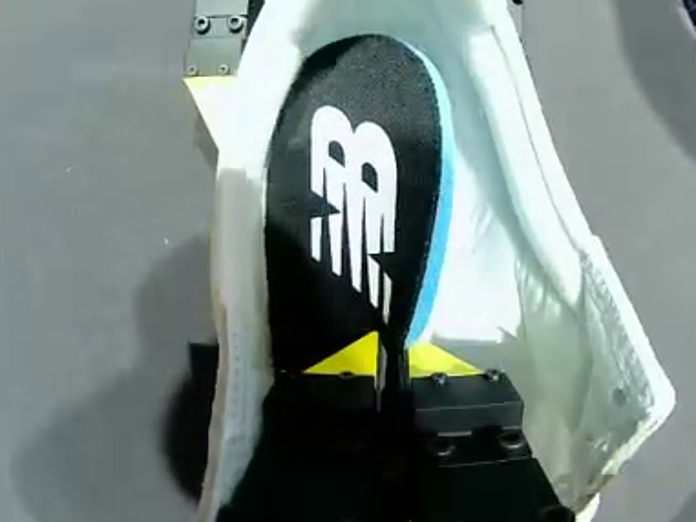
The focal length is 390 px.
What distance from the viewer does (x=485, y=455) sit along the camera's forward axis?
71 mm

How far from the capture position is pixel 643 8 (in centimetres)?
19.6

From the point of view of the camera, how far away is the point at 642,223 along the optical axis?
0.187 metres

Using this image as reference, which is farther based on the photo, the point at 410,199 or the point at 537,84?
the point at 537,84

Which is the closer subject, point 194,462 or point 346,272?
point 346,272

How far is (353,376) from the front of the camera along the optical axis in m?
0.097

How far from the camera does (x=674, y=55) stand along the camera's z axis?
198 millimetres

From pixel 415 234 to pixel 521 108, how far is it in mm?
46

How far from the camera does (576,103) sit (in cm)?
18.3

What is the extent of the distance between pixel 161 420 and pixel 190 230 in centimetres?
8.9

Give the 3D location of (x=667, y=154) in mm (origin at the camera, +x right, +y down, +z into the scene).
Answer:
(219, -66, 192)

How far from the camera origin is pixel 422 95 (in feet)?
0.328

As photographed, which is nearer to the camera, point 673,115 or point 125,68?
point 125,68

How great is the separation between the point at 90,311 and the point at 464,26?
0.187 meters

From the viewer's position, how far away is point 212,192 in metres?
0.161

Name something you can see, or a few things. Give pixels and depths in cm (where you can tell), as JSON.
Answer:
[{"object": "black insole", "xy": [353, 198], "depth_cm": 11.0}, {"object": "white-lined shoe", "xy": [543, 289]}, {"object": "dark tabletop", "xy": [22, 216]}]

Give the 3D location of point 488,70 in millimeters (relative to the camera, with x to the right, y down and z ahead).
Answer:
(34, -47, 82)
